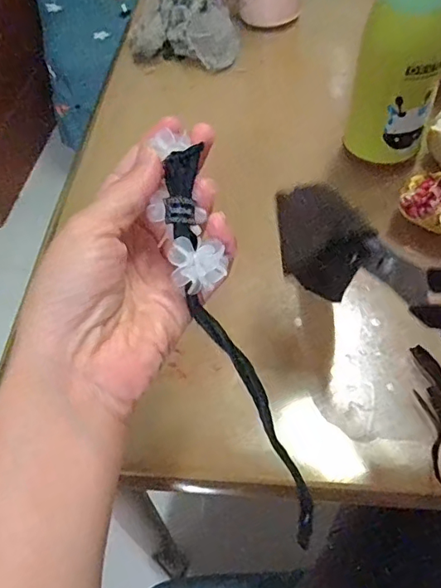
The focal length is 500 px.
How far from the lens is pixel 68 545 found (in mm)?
193

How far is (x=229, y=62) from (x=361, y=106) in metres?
0.227

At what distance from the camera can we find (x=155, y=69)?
61.2 cm

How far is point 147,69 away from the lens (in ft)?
2.018

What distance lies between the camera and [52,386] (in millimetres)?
189

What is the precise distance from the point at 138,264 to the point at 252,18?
535 millimetres

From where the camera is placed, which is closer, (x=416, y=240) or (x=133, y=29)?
(x=416, y=240)

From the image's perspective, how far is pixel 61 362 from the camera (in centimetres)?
18.9

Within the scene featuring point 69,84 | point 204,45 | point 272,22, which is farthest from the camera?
point 69,84

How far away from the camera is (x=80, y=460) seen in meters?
0.192

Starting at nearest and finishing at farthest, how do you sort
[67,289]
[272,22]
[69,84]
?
[67,289]
[272,22]
[69,84]

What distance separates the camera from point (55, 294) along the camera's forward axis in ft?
0.616

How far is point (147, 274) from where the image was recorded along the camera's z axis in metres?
0.245

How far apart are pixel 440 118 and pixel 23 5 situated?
4.426 feet

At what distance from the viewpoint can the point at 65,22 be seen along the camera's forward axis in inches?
56.62

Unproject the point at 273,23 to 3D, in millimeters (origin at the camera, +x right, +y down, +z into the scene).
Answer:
(70, -357, 652)

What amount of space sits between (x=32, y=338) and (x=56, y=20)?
1.536 m

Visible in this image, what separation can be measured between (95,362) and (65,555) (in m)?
0.075

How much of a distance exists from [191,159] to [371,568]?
0.466 m

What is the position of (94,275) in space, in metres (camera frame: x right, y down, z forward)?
(-0.050, -0.007, 0.196)

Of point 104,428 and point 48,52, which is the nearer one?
point 104,428

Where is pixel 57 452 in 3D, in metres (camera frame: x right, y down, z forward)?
(-0.062, 0.060, 0.189)

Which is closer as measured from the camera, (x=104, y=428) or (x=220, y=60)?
(x=104, y=428)
